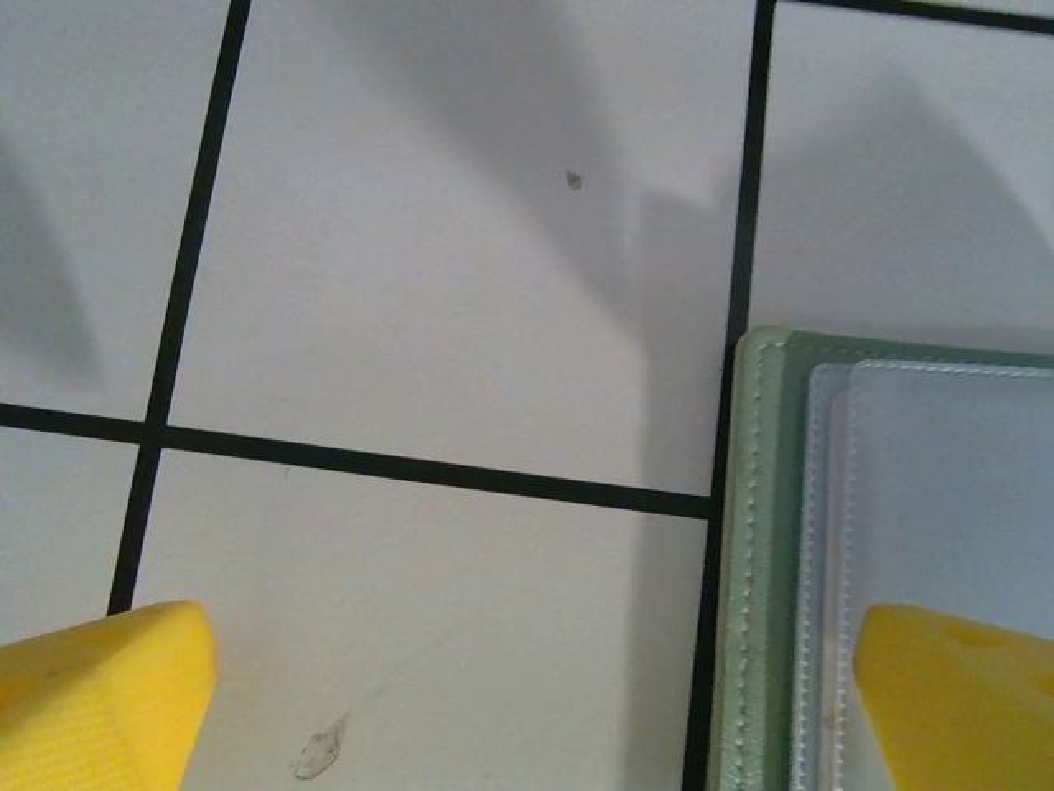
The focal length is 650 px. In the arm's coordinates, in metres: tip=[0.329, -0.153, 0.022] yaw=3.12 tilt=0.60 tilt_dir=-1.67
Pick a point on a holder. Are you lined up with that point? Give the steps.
Holder: at (890, 544)
Spot straight below the gripper: (527, 614)
Gap right in the picture ~ 0.063 m
Gap up in the picture ~ 0.011 m
Picture right, in the arm's axes = (cos(yaw), sin(yaw)) = (cos(3.12), sin(3.12)) = (-1.000, 0.022)
Picture up, in the arm's axes = (-sin(yaw), cos(yaw)) = (-0.022, -1.000)
Move = gap right * picture right + gap up * picture up = 0.063 * (-1.000, 0.022) + 0.011 * (-0.022, -1.000) = (-0.063, -0.010) m
Goal = tip + move = (0.329, -0.153) + (-0.063, -0.010) = (0.266, -0.163) m
Length of the move = sqrt((-0.063)**2 + (-0.010)**2) = 0.064 m
Lined up (within 0.02 m)? 0.064 >= 0.02, so no
